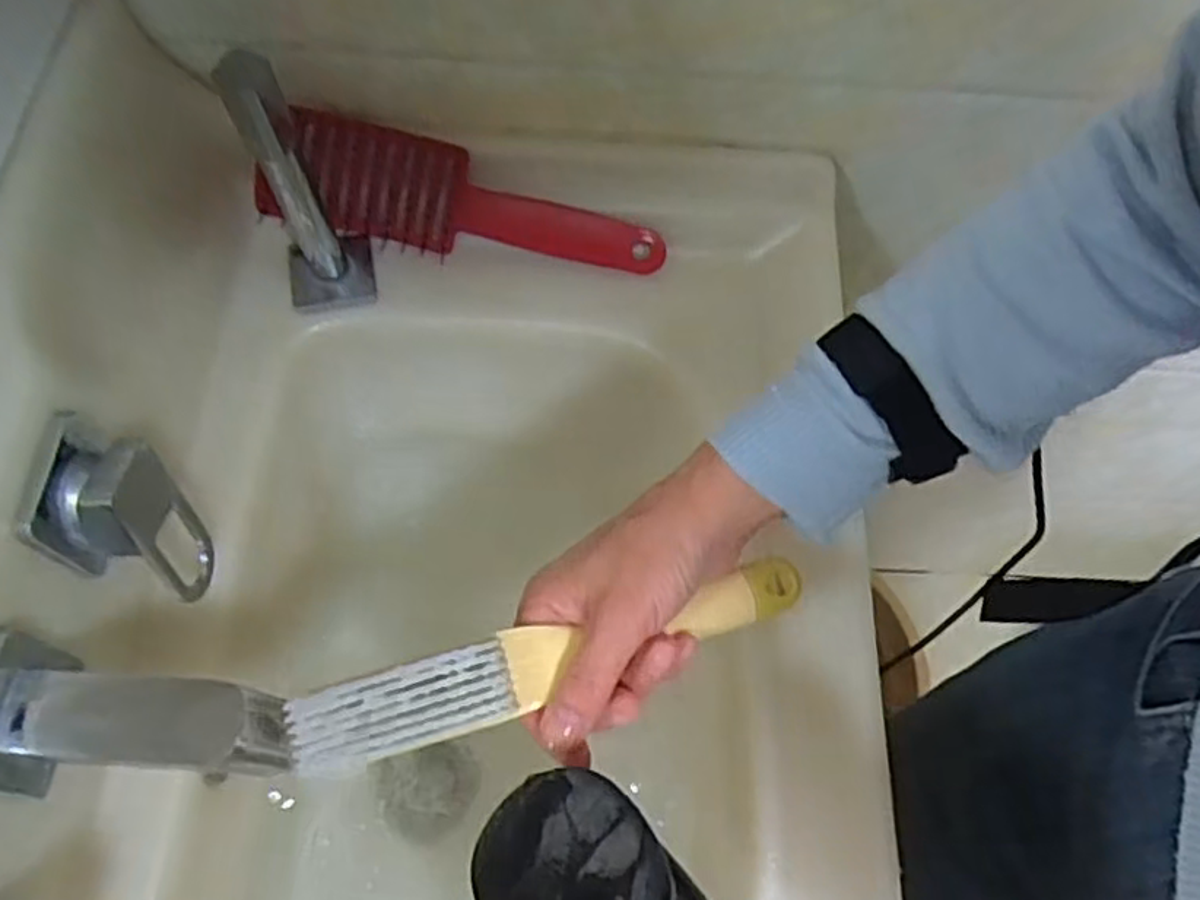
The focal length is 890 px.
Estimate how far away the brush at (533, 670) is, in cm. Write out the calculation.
Opposite edges: (290, 748), (801, 580)
Real span parallel to the image plane ≈ 22.8 cm
Span in the image = sqrt((801 - 290)^2 + (748 - 580)^2) = 538 px
Depth = focal length * real span / span in the image = 890 * 22.8 / 538 = 37.7 cm
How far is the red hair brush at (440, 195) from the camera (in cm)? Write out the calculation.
Opposite edges: (302, 161), (667, 257)
Real span parallel to the image plane ≈ 23.9 cm
Span in the image = sqrt((667 - 302)^2 + (257 - 161)^2) = 377 px
Depth = focal length * real span / span in the image = 890 * 23.9 / 377 = 56.4 cm
